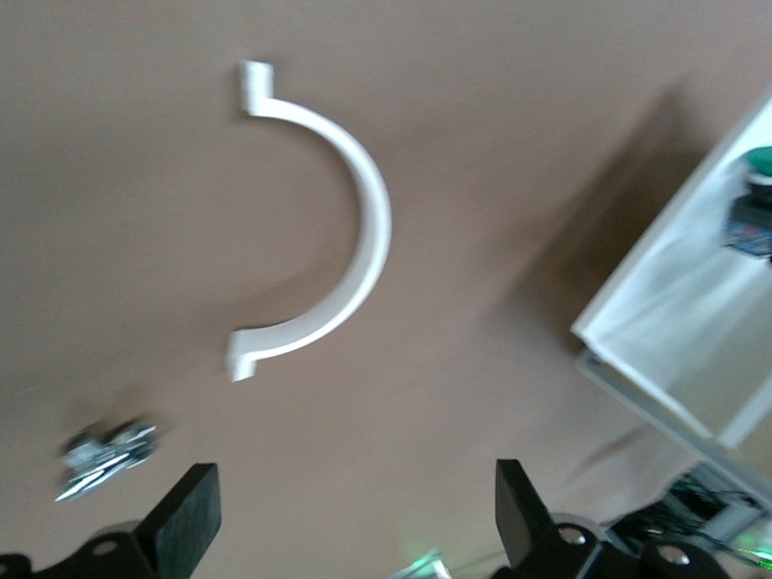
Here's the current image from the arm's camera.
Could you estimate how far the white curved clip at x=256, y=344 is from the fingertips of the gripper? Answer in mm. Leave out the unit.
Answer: 170
